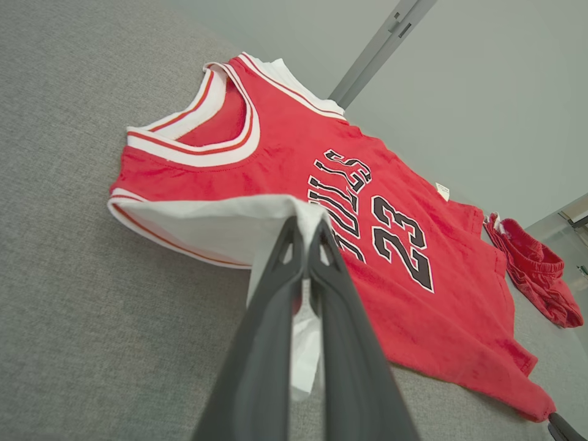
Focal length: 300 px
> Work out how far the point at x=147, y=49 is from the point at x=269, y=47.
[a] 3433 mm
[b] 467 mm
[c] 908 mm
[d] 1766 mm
b
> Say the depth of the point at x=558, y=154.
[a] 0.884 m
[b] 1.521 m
a
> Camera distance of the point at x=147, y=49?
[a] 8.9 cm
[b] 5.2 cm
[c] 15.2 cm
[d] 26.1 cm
d
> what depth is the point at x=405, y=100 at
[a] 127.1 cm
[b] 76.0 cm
b
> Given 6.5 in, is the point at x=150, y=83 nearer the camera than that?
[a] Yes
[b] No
b
